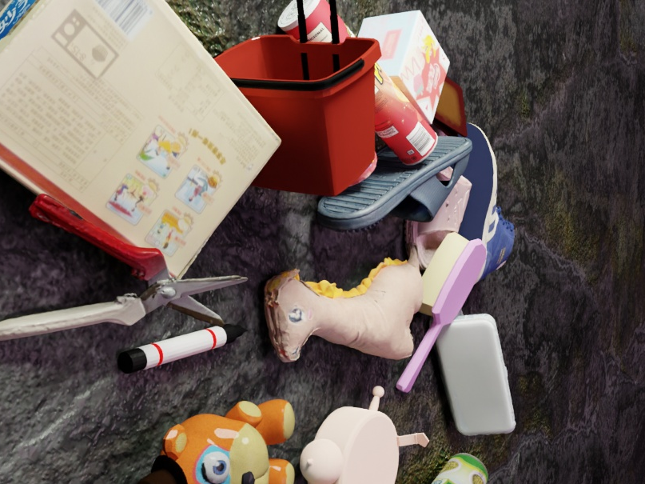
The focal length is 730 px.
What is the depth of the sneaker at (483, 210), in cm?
108.2
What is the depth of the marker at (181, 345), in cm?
65.0
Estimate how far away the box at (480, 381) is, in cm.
109.1
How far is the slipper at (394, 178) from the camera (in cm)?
87.5
